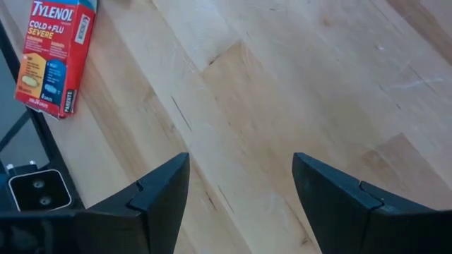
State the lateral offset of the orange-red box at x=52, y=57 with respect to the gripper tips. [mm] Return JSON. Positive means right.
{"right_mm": -192}

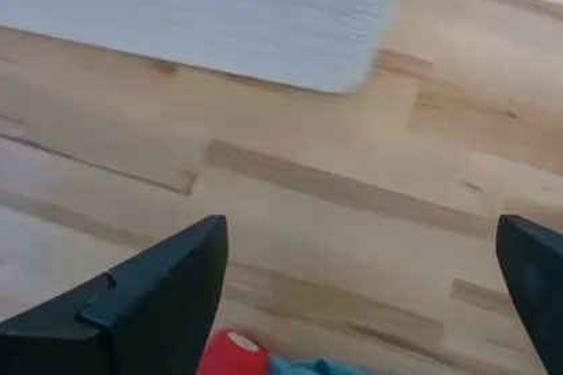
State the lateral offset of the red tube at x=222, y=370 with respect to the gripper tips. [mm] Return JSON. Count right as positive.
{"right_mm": -73}

